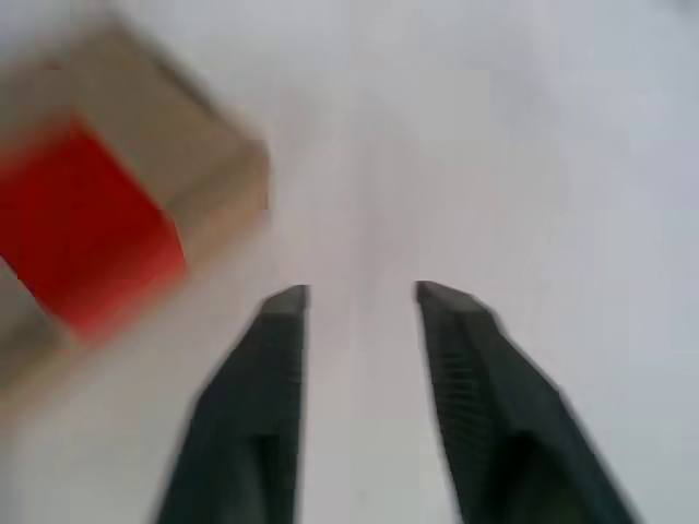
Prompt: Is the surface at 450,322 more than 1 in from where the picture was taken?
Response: yes

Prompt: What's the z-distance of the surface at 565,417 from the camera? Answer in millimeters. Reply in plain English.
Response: In this image, the depth of the surface at 565,417 is roughly 61 mm.

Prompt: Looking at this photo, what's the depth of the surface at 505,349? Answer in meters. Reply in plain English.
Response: In this image, the depth of the surface at 505,349 is roughly 0.068 m.

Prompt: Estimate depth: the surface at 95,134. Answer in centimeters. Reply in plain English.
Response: The distance between the lens and the surface at 95,134 is 16.5 cm.

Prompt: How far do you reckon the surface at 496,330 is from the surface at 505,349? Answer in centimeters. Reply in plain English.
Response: The actual distance between the surface at 496,330 and the surface at 505,349 is close to 0.5 cm.

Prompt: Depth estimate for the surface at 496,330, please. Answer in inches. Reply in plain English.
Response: The distance between the lens and the surface at 496,330 is 2.9 in.

